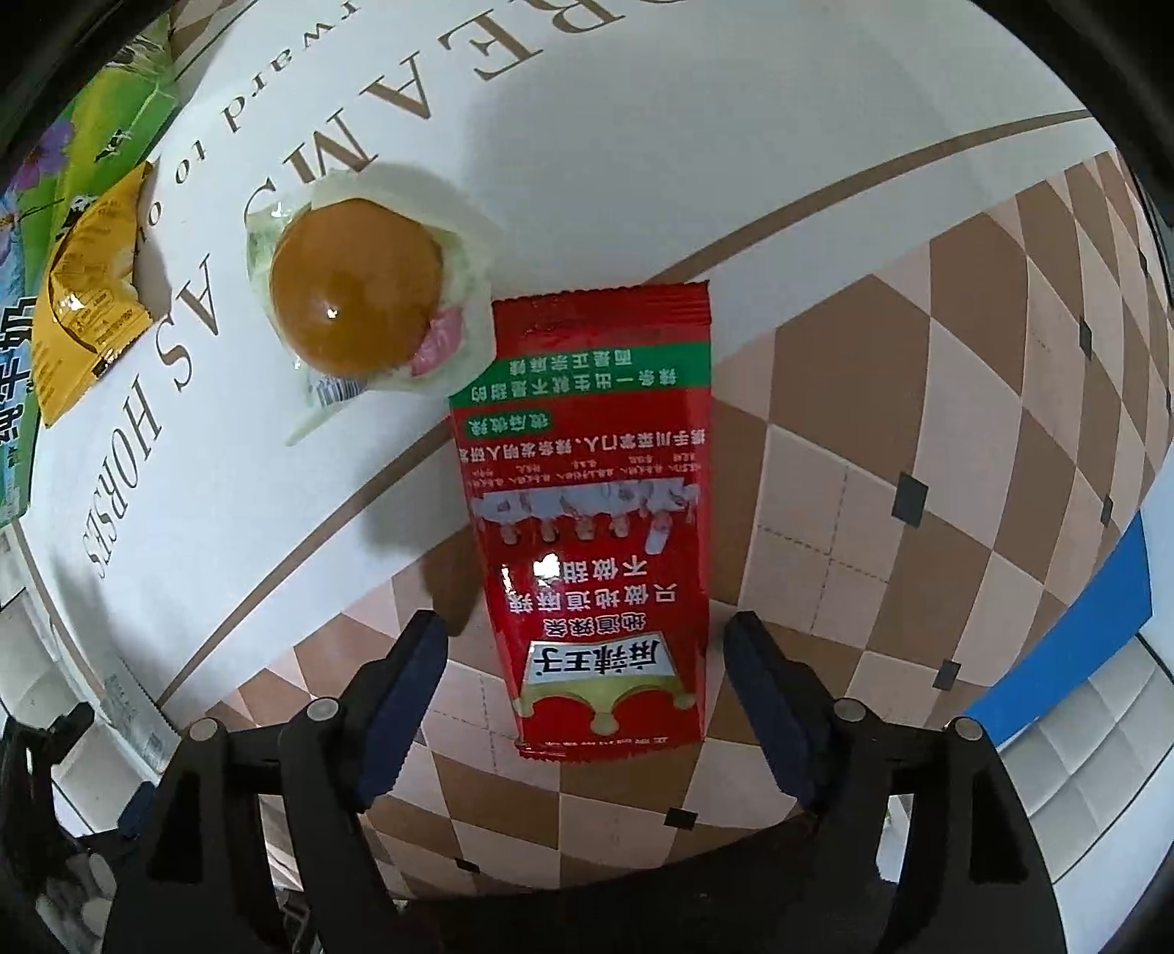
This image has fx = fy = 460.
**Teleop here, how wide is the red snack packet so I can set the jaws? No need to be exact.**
5 centimeters

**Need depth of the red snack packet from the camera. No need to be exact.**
10 centimeters

